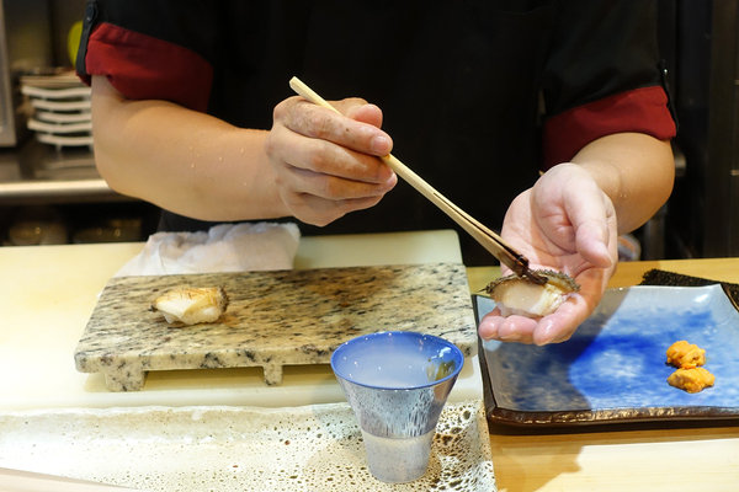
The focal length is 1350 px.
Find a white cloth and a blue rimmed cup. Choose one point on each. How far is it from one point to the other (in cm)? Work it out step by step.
White cloth: pixel (217, 250), depth ≈ 119.1 cm
Blue rimmed cup: pixel (397, 396), depth ≈ 87.1 cm
Gap in the image plane ≈ 17.8 cm
Depth gap = 119.1 - 87.1 = 32.0 cm
Total distance = √(gap in the image plane² + depth gap²) = √(17.8² + 32.0²) = 36.6 cm
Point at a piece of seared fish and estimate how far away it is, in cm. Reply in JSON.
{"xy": [531, 293], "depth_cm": 98.4}
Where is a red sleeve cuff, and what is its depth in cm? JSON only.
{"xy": [607, 122], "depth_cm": 123.0}
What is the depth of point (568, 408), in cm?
98.2
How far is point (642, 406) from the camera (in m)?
0.976
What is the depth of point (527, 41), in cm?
126.7
